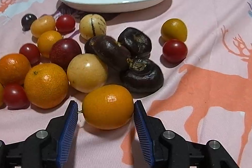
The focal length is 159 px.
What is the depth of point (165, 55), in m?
0.18
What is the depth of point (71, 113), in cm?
9.9
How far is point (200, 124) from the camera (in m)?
0.12
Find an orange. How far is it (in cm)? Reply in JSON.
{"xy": [108, 106], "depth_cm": 11.1}
